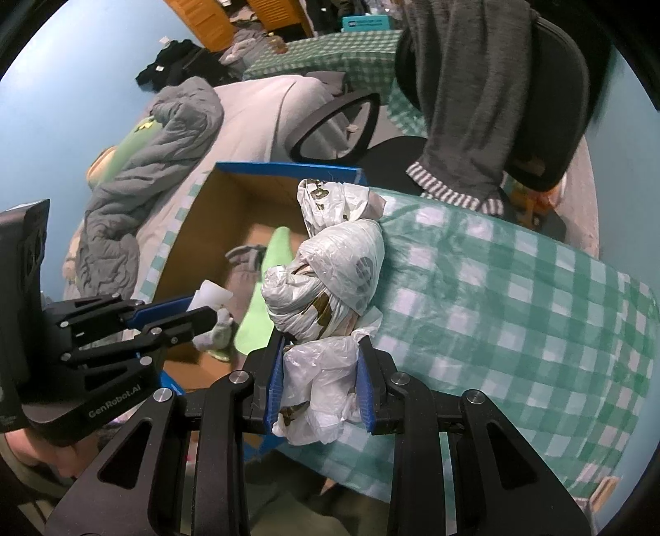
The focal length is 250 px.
Query: From this vantage point, how far off is the green-and-white checked tablecloth at (515, 288)? I need it in mm.
Result: approx. 242 mm
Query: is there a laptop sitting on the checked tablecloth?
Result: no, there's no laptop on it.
Query: How far back from the lens is point (487, 455)? I need it in mm.
Result: approx. 39 mm
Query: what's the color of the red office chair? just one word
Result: black
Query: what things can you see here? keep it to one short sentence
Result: a bundle of white plastic bags, a cardboard box, checked cloths, an office chair, a bed and black gripper arms.
